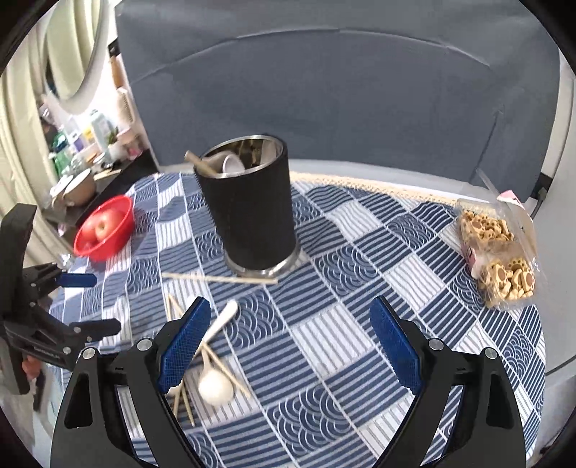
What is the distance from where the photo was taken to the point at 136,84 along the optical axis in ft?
1.328

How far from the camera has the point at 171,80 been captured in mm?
397

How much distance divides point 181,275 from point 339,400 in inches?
11.19

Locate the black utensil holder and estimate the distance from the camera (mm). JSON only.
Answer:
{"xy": [252, 216], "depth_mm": 234}

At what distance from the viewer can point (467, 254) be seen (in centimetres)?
26.8

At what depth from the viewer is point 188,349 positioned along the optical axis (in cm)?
8.3

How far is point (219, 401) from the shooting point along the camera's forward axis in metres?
0.192

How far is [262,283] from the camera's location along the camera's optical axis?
0.987 feet

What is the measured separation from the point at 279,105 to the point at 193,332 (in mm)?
468

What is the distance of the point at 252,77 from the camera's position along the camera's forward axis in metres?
0.376

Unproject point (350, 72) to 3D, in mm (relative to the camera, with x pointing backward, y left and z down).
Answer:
(-327, -121, -322)

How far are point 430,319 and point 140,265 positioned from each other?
47.1 centimetres

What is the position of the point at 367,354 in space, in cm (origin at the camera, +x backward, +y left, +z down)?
(-22.0, -9.3, 13.4)

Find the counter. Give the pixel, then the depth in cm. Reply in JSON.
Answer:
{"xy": [360, 252], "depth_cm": 32.3}

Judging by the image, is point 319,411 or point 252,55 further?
point 252,55

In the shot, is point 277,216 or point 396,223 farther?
point 396,223

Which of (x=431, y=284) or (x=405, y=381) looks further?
(x=431, y=284)

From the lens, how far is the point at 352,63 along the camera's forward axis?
1.021 feet

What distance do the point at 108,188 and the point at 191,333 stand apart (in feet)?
2.048
